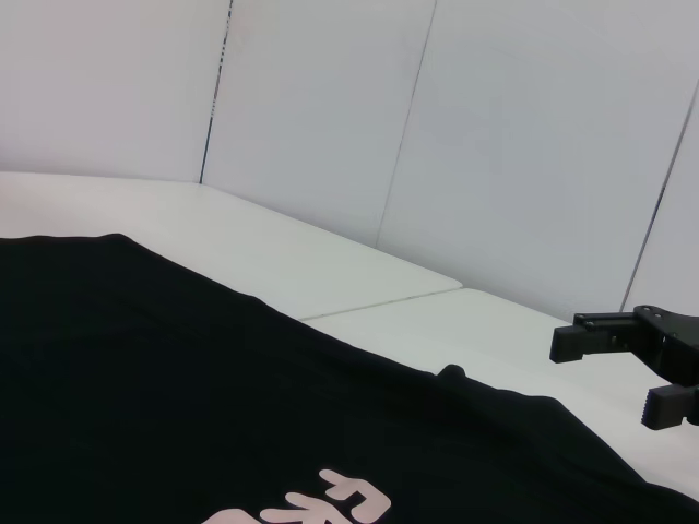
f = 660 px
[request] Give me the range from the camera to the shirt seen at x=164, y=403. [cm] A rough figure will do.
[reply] It's about 43cm away.
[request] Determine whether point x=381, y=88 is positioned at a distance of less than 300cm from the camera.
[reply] Yes
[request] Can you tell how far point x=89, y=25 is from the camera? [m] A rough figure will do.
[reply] I'd estimate 1.01m.
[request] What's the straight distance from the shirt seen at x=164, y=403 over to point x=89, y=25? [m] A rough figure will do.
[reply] roughly 0.78m
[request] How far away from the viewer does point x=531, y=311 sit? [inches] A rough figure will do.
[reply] The depth is 35in.
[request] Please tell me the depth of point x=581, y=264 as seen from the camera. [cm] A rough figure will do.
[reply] 90cm.
